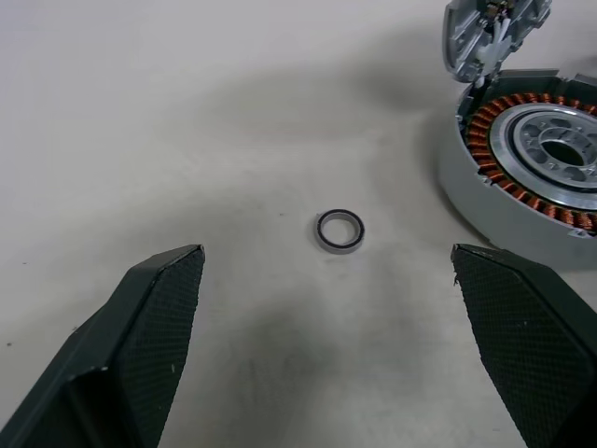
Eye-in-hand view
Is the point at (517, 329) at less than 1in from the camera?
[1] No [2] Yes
[1] No
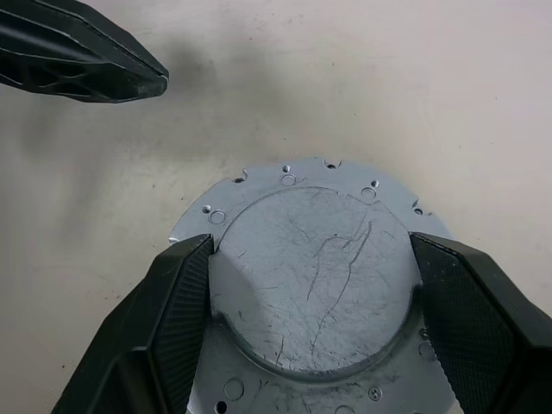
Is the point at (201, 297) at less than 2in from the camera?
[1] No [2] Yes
[1] No
